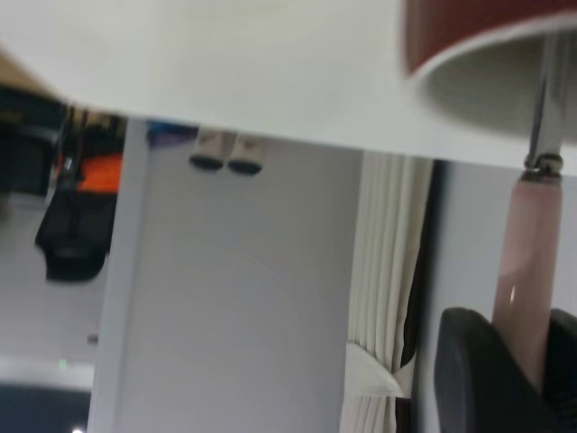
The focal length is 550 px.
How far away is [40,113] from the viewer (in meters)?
3.050

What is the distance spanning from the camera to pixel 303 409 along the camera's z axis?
1666 millimetres

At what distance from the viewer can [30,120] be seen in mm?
3044

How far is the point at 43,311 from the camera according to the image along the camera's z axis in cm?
421.2

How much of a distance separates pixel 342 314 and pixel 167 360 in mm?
535

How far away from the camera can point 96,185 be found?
3.626 m

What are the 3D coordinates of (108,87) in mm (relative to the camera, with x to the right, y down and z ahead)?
(-182, -132, 545)

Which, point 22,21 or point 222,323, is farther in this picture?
point 222,323

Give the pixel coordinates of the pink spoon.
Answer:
(527, 262)

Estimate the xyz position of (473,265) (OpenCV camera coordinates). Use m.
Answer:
(0.344, 0.082, 1.065)

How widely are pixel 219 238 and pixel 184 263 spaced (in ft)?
0.417

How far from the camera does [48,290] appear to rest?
4.211 m

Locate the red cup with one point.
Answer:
[470,35]

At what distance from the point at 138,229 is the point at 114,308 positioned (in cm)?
23.8

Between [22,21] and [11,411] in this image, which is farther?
[11,411]

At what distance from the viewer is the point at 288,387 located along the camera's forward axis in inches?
65.47

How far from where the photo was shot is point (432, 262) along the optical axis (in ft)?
4.312

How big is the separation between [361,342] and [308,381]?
273 millimetres

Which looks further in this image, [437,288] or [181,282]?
[181,282]
